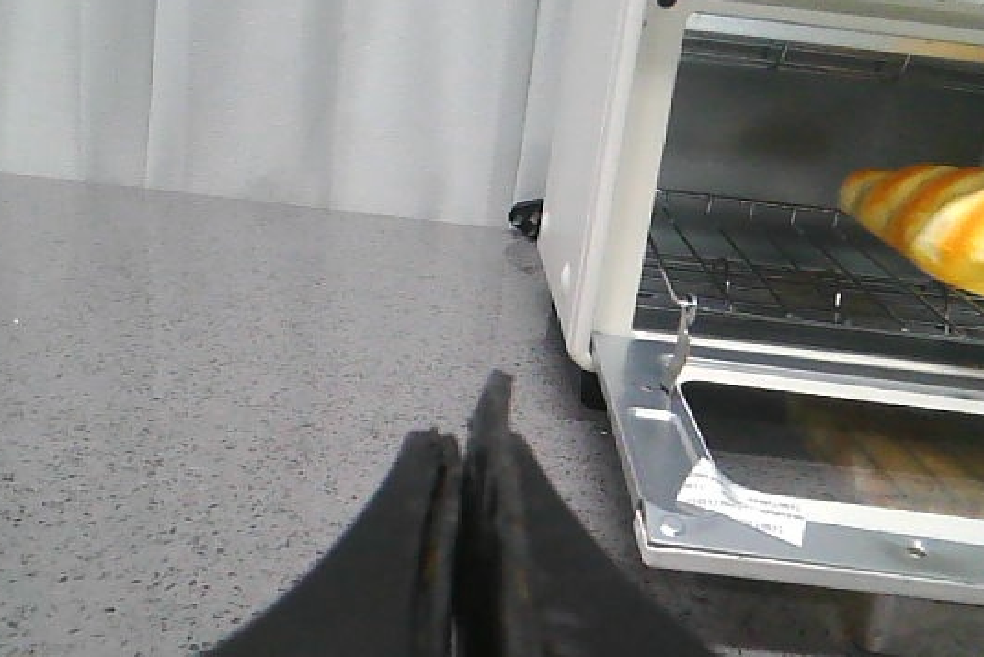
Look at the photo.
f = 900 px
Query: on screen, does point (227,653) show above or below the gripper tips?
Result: below
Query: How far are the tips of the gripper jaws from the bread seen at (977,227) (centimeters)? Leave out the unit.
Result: 35.7
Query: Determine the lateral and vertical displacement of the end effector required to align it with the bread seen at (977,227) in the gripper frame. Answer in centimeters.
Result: right by 22.0, down by 3.8
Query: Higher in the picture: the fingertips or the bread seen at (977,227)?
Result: the bread seen at (977,227)
